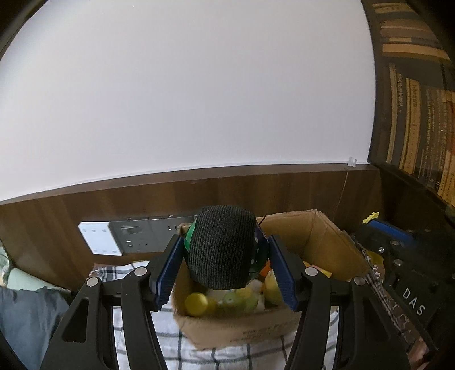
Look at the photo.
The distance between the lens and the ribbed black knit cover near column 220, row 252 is 8.7 cm.
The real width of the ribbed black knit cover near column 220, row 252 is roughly 3.4 cm.
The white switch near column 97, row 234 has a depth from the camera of 28.4 cm.
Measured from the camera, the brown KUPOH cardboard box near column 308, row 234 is 29.0 cm away.
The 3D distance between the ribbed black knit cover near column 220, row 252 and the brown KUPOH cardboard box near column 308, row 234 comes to 26.0 cm.
